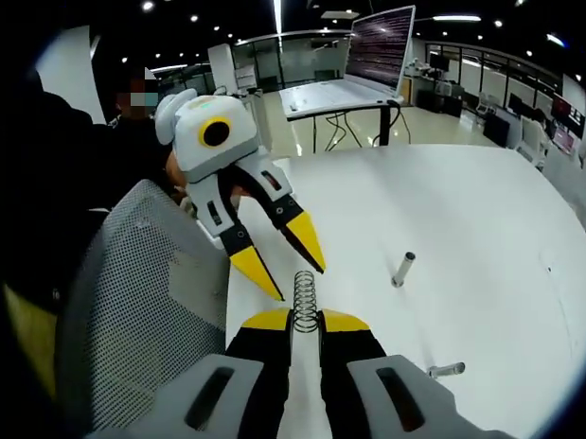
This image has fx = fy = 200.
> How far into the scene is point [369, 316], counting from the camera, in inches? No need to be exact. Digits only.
8
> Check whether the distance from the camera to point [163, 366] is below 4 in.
Nope
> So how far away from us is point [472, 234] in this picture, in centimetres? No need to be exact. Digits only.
24
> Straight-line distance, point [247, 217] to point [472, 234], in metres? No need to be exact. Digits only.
0.41
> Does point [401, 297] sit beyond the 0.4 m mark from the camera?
Nope
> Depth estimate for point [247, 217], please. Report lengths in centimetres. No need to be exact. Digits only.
36
